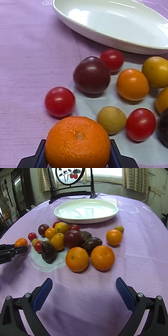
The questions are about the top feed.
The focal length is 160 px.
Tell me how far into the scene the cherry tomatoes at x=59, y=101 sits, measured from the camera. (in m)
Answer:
0.140 m
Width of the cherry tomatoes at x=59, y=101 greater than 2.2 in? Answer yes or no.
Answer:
no
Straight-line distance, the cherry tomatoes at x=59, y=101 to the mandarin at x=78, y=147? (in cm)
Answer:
5.7 cm
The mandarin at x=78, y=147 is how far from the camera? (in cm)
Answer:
9.2 cm
